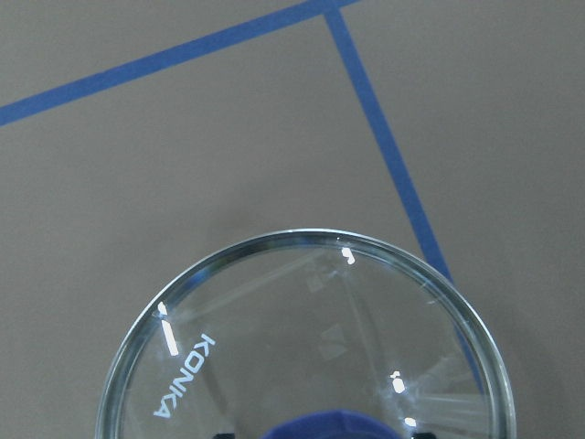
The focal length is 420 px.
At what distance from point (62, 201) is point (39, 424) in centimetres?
11.9

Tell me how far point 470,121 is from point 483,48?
0.04 metres

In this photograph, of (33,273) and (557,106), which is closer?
(33,273)

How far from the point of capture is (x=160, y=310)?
19.5cm

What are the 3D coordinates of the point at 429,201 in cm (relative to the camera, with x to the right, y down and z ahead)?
(7.8, -1.1, 24.2)

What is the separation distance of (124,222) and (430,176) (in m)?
0.17

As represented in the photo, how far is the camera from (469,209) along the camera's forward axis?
0.798ft

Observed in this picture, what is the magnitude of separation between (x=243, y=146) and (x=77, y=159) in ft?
0.30

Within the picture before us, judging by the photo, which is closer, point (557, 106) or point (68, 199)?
point (68, 199)

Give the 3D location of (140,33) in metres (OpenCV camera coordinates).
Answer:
(-0.085, -0.104, 0.235)

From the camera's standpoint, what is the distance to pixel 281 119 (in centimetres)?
23.9

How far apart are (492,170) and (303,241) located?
4.94 inches

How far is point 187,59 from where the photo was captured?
9.32 inches

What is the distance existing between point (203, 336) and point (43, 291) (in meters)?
0.09

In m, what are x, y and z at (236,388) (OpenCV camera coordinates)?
(-0.028, 0.082, 0.209)

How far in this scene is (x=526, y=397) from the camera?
24.0 centimetres

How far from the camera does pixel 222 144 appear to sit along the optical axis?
236 mm

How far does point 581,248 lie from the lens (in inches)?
9.71

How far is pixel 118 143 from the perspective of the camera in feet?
0.76

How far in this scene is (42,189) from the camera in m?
0.23
